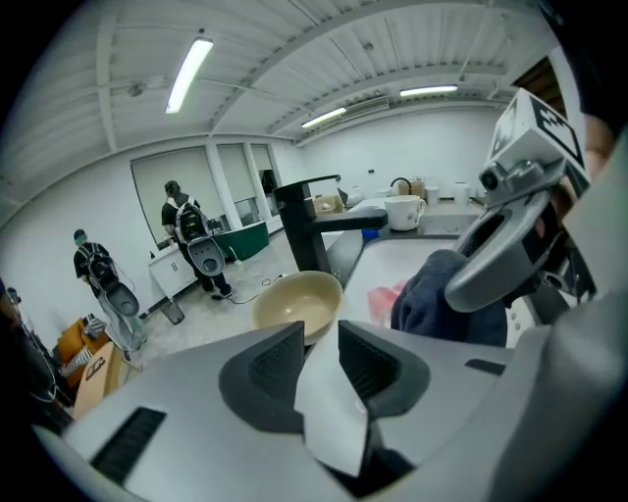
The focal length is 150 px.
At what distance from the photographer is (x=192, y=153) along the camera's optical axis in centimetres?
228.9

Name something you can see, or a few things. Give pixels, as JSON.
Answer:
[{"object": "bowl", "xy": [300, 304]}]

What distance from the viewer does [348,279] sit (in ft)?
0.929

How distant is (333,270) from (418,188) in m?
4.056

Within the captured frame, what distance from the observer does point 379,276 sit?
28.3 centimetres

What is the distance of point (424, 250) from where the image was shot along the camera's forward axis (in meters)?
0.306

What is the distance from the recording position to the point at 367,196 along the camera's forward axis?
15.142 ft

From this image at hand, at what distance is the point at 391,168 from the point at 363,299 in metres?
4.883

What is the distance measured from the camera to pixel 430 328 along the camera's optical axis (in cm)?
8.0

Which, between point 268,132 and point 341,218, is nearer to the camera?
point 341,218

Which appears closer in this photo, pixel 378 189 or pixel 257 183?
pixel 257 183

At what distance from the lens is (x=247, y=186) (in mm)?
3549

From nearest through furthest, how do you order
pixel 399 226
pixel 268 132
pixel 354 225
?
pixel 354 225 < pixel 399 226 < pixel 268 132

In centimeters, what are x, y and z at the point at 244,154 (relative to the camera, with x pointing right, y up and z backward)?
(-191.5, 255.8, -331.8)

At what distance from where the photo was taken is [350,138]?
12.732 ft

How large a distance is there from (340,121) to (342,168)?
1.467 meters

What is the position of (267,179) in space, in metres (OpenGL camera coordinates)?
(-1.490, 2.128, -4.109)
